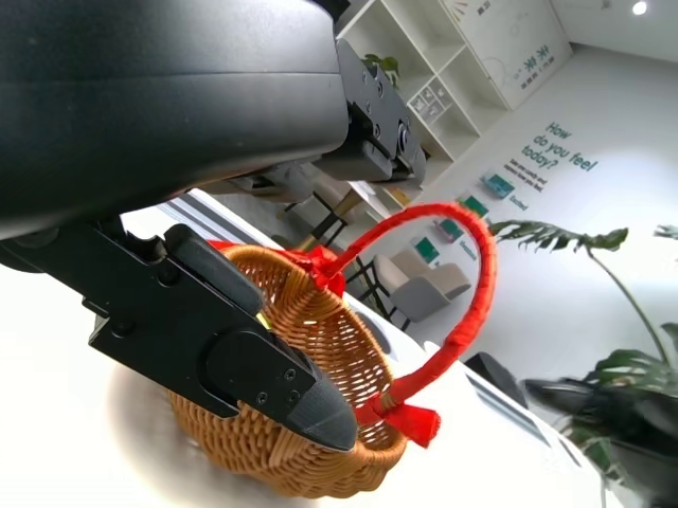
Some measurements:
**What's the depth of the spot at [520, 266] in this frame?**
about 3.02 metres

**Compute the depth difference, the spot at [660, 141] minus the spot at [33, 492].**
about 2.57 metres

**Distance of the spot at [494, 346] from the lens?**
about 2.88 metres

**Tell me the distance from the viewpoint to the spot at [242, 334].**
about 0.09 metres

**Report the depth value at the spot at [594, 108].**
about 3.23 metres

**How far away does the spot at [621, 327] sit from the point where this was shot?**
about 2.42 metres

